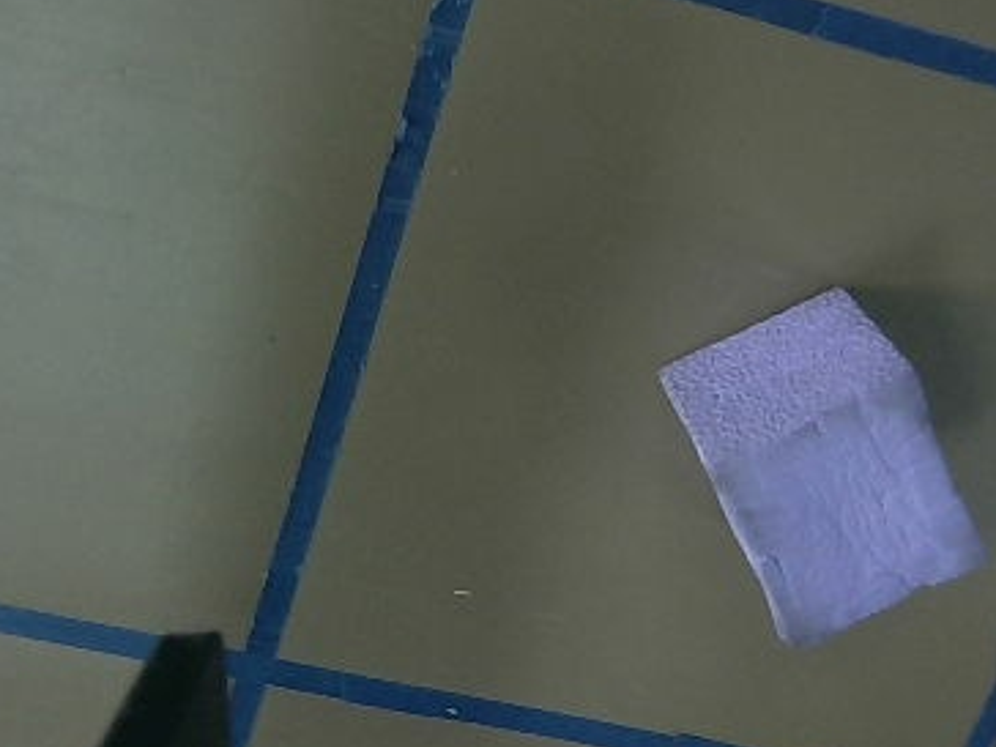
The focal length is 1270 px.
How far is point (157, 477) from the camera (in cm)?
36.8
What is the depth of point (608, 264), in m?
0.360
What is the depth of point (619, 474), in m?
0.380
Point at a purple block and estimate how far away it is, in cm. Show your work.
Position in the image: (805, 414)
Edges: (764, 324), (892, 602)
Span in pixels = √((892 - 764)² + (602 - 324)²) = 306 px
True span ≈ 8.0 cm
Distance from the camera = focal length · true span / span in pixels = 1270 · 8.0 / 306 = 33.2 cm
